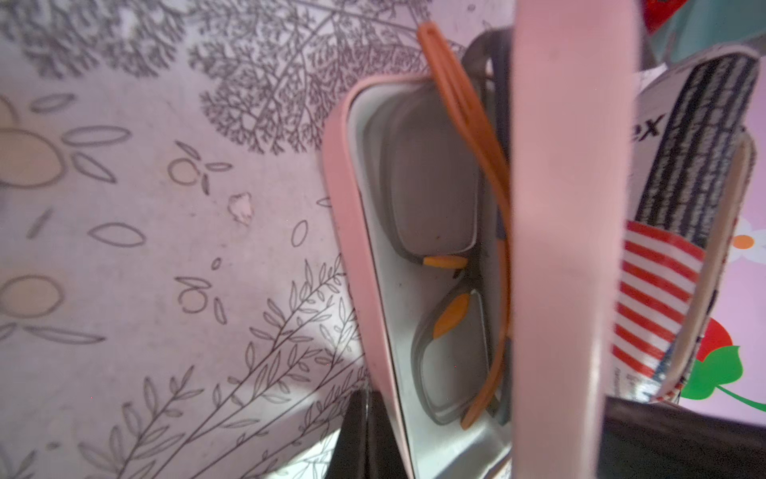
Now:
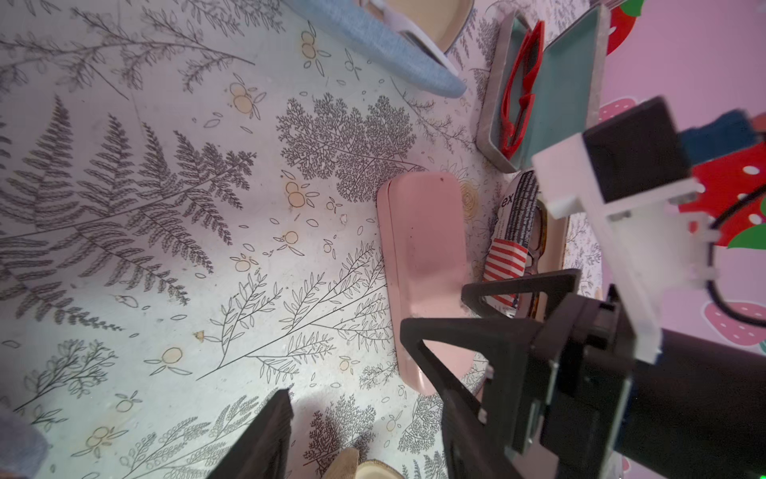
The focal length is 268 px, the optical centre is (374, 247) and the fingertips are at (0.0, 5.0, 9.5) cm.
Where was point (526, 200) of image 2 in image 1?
[709, 128]
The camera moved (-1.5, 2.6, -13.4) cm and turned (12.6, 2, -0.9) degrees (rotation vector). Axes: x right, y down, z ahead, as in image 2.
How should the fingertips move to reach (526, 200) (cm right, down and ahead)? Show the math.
In image 1: (709, 128)
Lens distortion: small
Corrected for the turn = (709, 128) rotated by (-12.6, -2, 0.9) degrees = (667, 201)
Parallax in x = 667 - 526 = 141 px
Pixels from centre = 667 - 374 = 293 px
Depth = (focal length * move right - pixels from centre * move ahead) / parallax = (268 * (-1.5) - 293 * (-13.4)) / 141 = (-402 - (-3926.2)) / 141 = 3524.2 / 141 = 25.0 cm
Right of the camera ≈ 14.2 cm
Down from the camera ≈ -4.1 cm
Offset = (right, down, depth) - fingertips = (14.2, -4.1, 25.0) - (0.0, 5.0, 9.5) = (14.2, -9.1, 15.5) cm
Is that point where the fingertips would close? no
